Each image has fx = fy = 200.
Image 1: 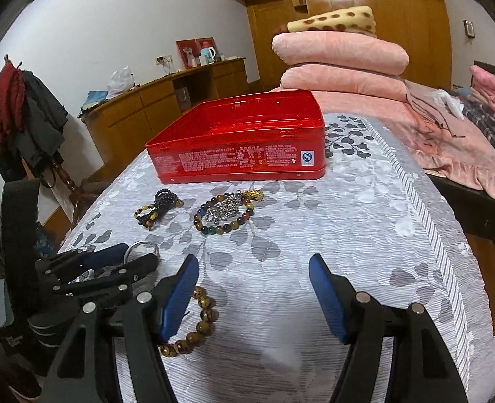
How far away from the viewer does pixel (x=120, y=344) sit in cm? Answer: 11.8 centimeters.
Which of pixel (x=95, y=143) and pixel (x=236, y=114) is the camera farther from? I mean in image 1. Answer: Pixel (x=95, y=143).
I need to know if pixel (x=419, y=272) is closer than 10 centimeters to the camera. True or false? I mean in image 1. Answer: False.
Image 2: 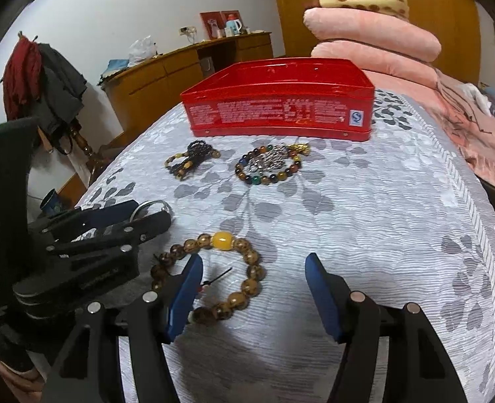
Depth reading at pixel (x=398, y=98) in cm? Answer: 29.5 centimeters.
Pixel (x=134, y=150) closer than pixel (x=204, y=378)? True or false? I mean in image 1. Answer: False.
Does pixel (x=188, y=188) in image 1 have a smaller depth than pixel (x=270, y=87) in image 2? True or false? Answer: False.
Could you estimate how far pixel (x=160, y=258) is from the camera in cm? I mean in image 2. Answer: 13.9 centimeters.
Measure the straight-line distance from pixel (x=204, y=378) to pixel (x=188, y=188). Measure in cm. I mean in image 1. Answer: 23.2 centimeters.
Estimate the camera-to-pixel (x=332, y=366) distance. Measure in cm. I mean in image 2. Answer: 7.4 centimeters.
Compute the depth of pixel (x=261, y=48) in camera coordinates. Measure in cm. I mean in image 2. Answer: 208.7 centimeters.
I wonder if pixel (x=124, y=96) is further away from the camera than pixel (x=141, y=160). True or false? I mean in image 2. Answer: True.
